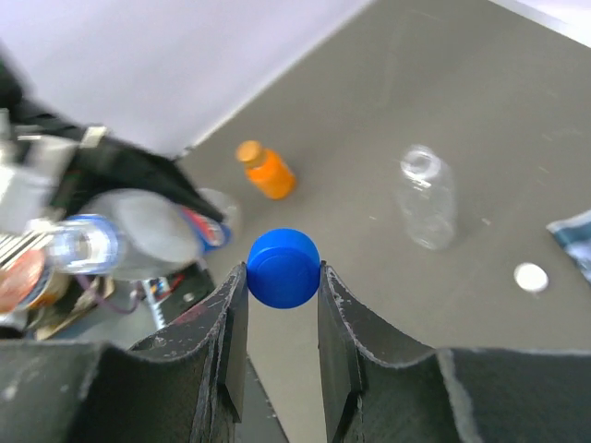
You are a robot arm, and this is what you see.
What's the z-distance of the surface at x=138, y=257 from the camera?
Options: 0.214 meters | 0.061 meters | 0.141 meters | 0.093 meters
0.214 meters
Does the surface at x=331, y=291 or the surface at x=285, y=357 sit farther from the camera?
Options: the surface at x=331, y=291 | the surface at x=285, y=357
the surface at x=285, y=357
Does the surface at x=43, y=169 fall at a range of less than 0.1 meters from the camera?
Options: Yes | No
No
